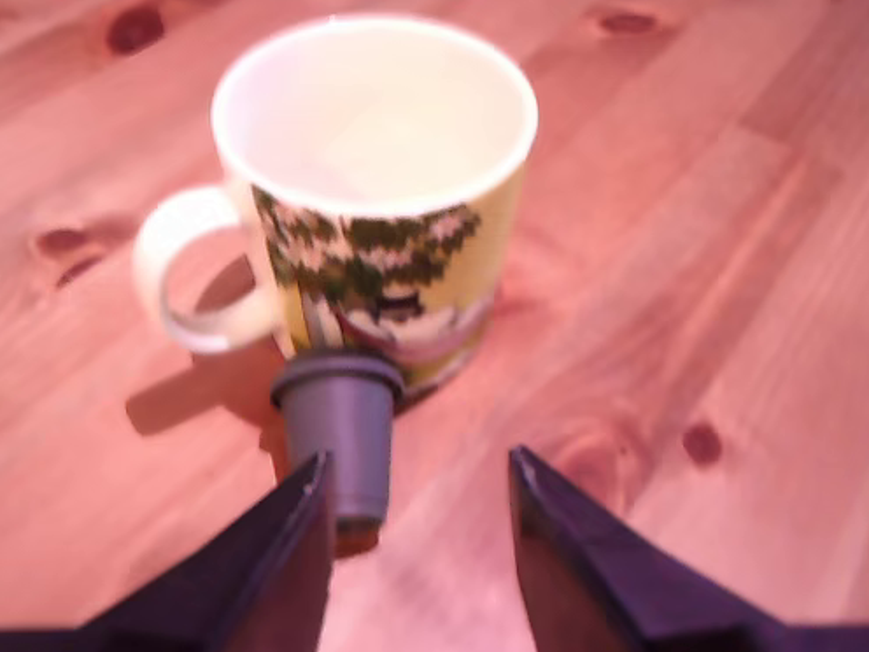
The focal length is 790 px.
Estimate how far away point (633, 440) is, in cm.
22.7
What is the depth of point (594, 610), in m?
0.083
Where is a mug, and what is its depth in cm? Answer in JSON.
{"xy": [375, 134], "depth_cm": 24.8}
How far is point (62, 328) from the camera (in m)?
0.254
